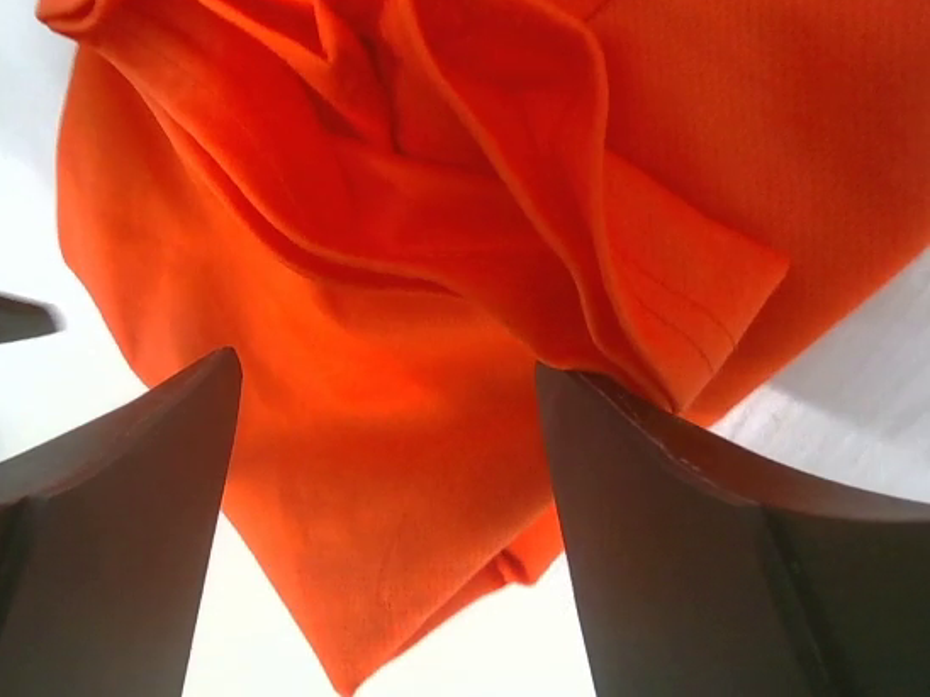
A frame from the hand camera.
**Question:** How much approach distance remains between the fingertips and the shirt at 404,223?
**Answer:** It's 0.030 m.

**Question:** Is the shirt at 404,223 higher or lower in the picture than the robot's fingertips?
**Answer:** In the picture, the shirt at 404,223 appears higher than the robot's fingertips.

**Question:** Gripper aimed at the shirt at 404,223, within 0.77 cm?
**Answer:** no

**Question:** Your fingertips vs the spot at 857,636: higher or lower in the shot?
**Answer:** The fingertips are higher in the shot.

